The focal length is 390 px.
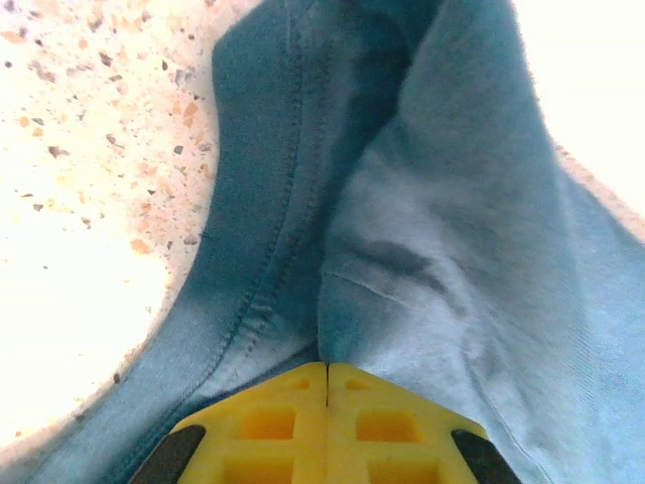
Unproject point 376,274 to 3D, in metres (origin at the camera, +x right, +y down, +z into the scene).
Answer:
(0.015, 0.009, 0.110)

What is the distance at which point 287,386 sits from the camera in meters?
0.08

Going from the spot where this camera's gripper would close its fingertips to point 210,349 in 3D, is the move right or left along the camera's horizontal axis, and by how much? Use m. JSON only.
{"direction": "left", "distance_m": 0.032}

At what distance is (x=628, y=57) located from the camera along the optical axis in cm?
11.6

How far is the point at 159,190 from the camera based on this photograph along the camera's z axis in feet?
0.32

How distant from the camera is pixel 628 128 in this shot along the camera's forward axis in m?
0.12

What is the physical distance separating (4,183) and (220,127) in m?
0.05

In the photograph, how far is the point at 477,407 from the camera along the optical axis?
125 mm

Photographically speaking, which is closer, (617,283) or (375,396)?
(375,396)

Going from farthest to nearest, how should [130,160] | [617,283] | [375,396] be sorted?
[617,283], [130,160], [375,396]

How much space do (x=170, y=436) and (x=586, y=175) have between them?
0.14m

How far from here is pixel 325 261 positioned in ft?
0.36

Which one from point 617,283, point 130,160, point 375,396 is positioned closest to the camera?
point 375,396

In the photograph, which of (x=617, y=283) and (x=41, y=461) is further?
(x=617, y=283)

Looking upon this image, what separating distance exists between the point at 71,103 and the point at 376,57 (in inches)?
2.88

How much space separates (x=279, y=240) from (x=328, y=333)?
2.9cm

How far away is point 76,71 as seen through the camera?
0.283 feet

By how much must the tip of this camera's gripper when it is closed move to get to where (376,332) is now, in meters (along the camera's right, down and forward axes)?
(0.014, -0.009, 0.018)

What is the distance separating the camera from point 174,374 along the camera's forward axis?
0.11 metres

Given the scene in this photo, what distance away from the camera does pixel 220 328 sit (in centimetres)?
10.7

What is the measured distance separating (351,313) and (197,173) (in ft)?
0.18

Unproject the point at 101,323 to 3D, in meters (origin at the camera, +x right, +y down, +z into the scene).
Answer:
(-0.059, 0.022, 0.104)

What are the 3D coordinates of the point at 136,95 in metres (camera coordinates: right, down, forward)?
(-0.043, -0.034, 0.090)

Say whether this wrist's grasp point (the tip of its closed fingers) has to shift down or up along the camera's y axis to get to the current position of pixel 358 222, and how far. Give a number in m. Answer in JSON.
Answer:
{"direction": "up", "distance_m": 0.039}

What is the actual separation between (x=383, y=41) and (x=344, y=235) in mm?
50

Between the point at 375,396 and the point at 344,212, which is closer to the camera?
the point at 375,396

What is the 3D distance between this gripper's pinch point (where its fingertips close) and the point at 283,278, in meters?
0.03
